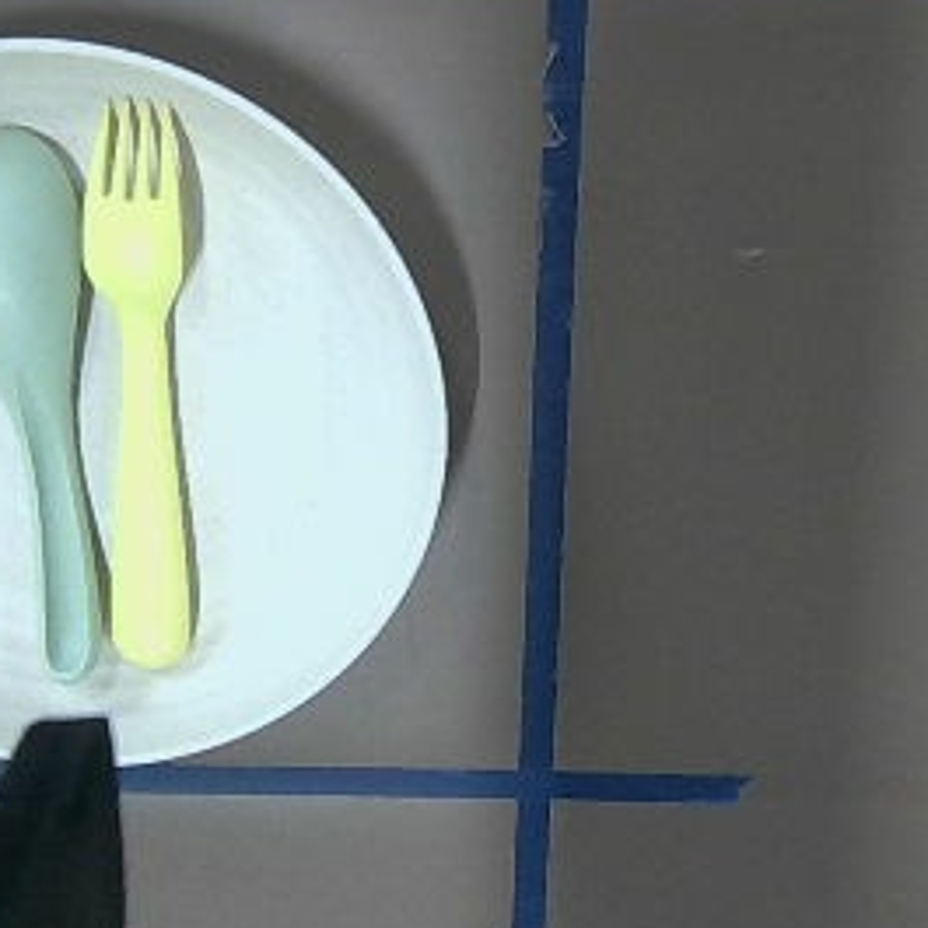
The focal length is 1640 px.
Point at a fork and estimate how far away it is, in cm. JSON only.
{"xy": [134, 183], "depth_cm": 41.2}
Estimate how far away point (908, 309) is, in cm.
43.3
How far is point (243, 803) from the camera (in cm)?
48.6
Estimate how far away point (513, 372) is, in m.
0.442
